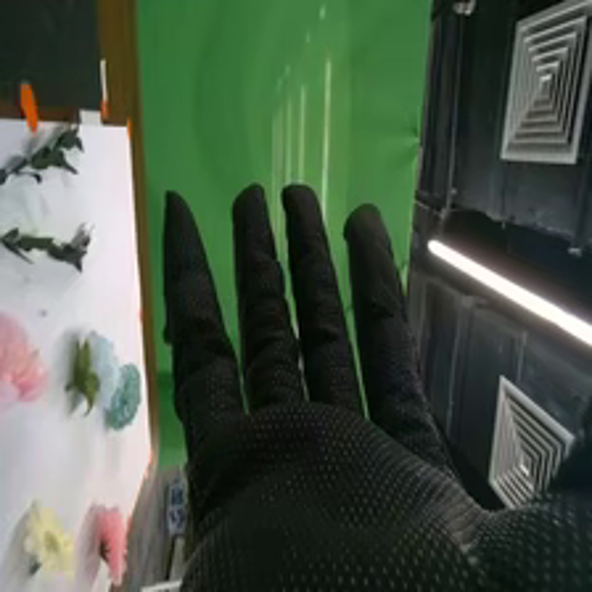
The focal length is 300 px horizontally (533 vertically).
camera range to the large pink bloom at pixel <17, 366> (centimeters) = 21.8
